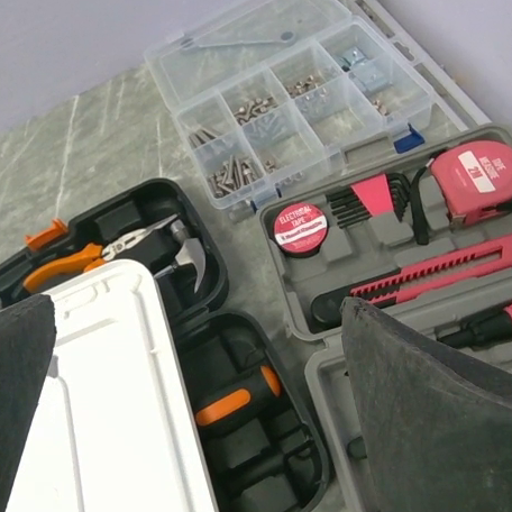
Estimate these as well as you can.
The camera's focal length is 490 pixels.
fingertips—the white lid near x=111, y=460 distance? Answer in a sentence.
The gap is 217 millimeters.
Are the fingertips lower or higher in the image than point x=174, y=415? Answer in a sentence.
The fingertips are higher in the image.
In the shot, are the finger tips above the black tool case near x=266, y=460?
Yes.
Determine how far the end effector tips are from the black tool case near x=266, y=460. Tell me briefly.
About 199 millimeters.
